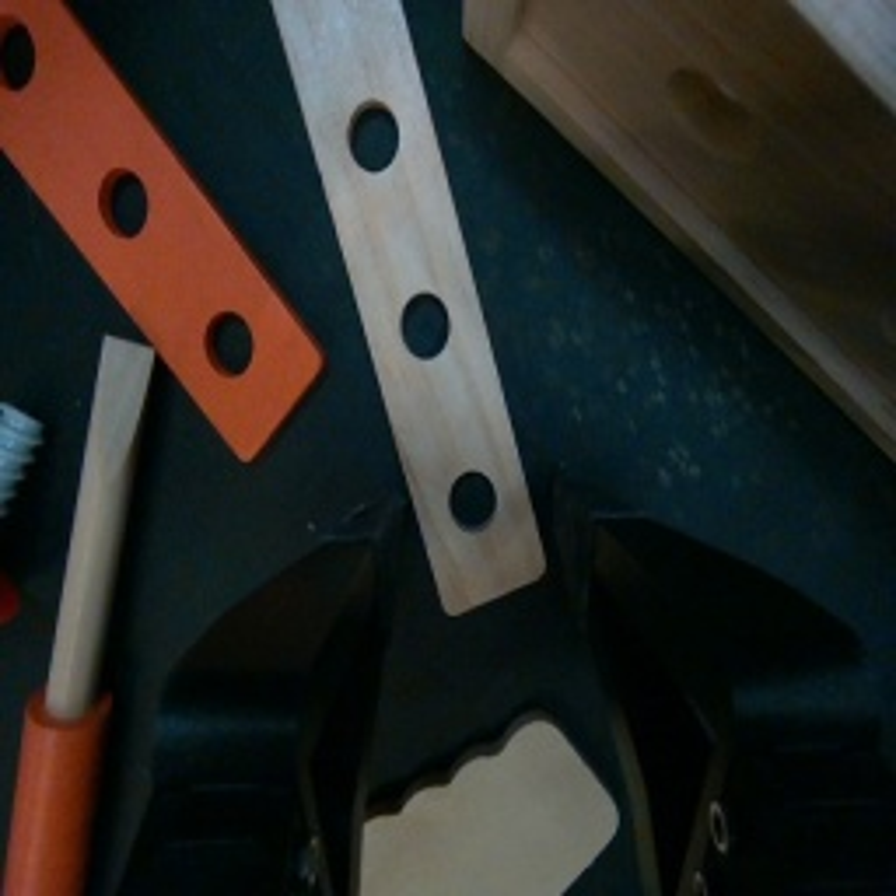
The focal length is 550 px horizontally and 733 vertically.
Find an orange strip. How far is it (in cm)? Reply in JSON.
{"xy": [145, 229], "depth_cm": 13.2}
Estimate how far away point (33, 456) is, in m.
0.141
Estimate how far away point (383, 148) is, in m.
0.134
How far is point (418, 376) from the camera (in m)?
0.138
